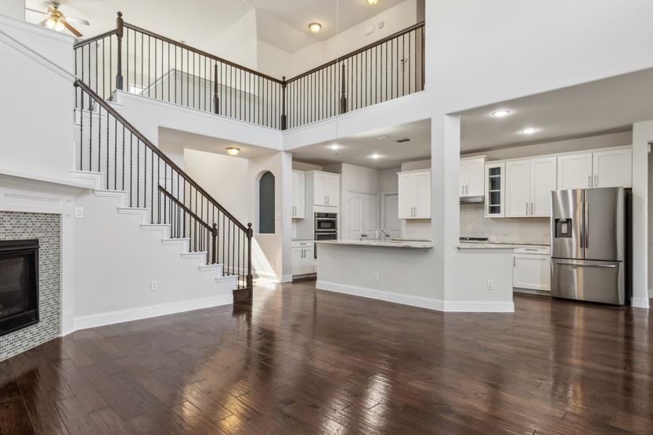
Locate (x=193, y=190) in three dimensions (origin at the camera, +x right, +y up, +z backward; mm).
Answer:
(-3474, 685, -9010)

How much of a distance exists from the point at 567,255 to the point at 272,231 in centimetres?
544

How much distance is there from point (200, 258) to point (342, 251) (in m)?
2.48

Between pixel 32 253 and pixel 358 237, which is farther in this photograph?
pixel 358 237

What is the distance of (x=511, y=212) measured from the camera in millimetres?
6725

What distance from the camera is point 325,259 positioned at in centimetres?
653

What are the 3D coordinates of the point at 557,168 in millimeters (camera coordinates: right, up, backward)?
(4020, 842, -6272)

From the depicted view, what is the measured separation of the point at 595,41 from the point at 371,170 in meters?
5.99

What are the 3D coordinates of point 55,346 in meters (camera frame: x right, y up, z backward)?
(-2.62, -1.24, -3.30)

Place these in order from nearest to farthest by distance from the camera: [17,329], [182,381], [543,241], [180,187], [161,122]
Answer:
[182,381], [17,329], [161,122], [543,241], [180,187]

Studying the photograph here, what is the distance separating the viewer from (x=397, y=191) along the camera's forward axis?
9357 mm

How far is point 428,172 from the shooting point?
7620mm

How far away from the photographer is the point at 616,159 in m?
5.76

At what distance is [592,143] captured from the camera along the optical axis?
6.29 meters

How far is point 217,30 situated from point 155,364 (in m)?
8.43

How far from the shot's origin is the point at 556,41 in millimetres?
4096

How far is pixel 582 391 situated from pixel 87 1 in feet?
33.5

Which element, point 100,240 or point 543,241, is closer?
point 100,240

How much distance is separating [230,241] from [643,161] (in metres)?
8.12

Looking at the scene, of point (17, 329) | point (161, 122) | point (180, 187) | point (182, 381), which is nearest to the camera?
point (182, 381)

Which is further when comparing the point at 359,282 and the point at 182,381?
the point at 359,282

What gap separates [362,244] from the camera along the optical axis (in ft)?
19.2

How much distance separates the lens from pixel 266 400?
2.31 meters
